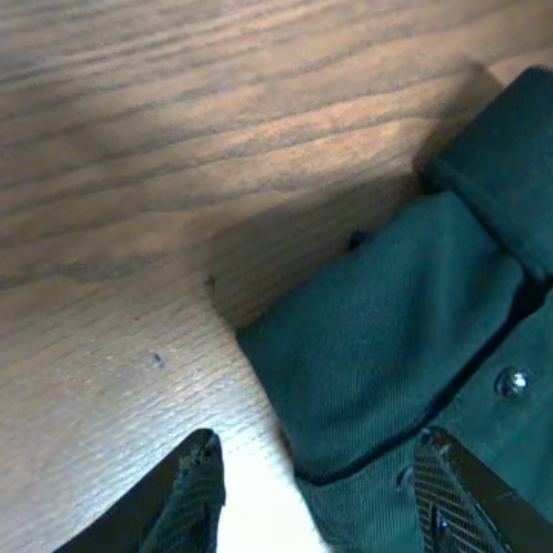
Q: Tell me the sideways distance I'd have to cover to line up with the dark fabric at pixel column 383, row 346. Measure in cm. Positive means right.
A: 2.3
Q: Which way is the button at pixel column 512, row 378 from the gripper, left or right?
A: right
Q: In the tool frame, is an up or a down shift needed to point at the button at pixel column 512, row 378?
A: down
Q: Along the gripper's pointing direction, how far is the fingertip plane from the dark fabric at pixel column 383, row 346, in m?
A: 0.080
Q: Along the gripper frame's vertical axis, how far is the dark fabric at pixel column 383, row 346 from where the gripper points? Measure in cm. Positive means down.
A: 3.0
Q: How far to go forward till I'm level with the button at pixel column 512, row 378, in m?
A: 0.072
